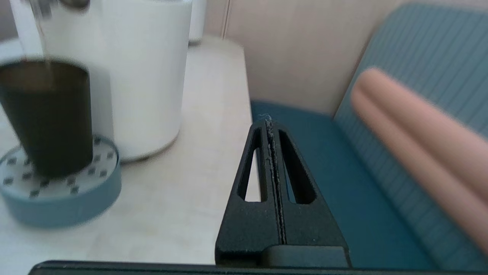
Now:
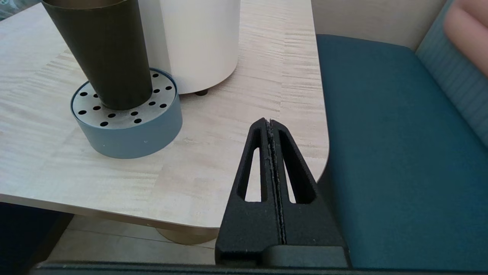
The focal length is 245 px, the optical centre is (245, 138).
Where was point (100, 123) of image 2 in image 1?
[30, 192]
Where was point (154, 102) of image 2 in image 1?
[94, 170]
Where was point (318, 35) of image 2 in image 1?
[253, 101]
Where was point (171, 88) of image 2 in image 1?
[113, 155]
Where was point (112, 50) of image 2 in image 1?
[57, 124]
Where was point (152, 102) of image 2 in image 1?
[91, 170]
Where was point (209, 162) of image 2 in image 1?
[147, 230]
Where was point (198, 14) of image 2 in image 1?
[145, 92]
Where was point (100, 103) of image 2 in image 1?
[32, 171]
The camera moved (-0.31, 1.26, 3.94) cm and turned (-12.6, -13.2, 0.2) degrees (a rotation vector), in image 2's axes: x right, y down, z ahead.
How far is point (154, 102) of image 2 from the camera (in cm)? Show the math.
Match in image 1: (94, 170)
Lens distortion: small
With the camera's turn undone = (94, 170) rotated by (12.6, 13.2, -0.2) degrees = (164, 116)
Parallax in y = 116 - 102 = 14 px
Pixels from centre = 116 - 138 = -22 px
Depth = (focal length * move down - pixels from centre * move ahead) / parallax = (245 * 1.26 - (-22) * 3.94) / 14 = (308.7 - (-86.68)) / 14 = 395.38 / 14 = 28.2 cm
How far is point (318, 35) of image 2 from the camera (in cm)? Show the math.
Match in image 1: (253, 101)
Lens distortion: small
With the camera's turn undone = (253, 101) rotated by (12.6, 13.2, -0.2) degrees = (313, 40)
Parallax in x = 313 - 318 = -5 px, too small to triangulate
Depth ~ 116.0 cm
